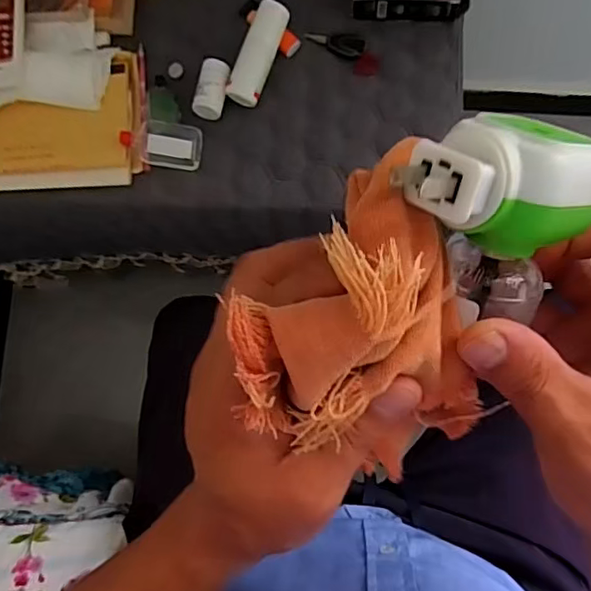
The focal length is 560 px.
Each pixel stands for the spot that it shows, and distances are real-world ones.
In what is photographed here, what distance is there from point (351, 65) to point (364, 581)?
1.898ft

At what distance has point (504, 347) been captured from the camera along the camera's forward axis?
0.20 m

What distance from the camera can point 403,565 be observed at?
358 millimetres

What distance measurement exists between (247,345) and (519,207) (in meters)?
0.10

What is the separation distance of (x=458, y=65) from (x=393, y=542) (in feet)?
1.84

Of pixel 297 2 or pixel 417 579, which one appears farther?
pixel 297 2

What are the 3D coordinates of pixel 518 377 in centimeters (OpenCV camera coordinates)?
(8.2, 3.0, 20.0)

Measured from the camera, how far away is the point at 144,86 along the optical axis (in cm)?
70.8

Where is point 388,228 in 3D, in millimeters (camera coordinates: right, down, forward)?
(30, -21, 181)

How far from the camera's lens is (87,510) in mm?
666

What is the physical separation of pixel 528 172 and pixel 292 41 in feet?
1.93

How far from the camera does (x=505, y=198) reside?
0.579ft

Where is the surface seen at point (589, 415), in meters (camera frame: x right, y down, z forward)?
(0.106, 0.043, 0.194)

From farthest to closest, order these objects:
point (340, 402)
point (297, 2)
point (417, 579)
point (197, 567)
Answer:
point (297, 2)
point (417, 579)
point (197, 567)
point (340, 402)

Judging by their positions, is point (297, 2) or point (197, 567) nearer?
point (197, 567)

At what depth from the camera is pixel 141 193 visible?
0.71m

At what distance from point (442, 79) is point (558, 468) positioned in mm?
576

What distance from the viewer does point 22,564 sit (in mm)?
598

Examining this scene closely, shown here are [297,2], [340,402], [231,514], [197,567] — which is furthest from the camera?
[297,2]

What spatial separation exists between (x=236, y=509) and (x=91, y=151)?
22.43 inches

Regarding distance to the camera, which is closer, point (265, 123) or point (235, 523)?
point (235, 523)

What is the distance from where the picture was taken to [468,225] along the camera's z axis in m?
0.18

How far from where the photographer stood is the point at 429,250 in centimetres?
19.2
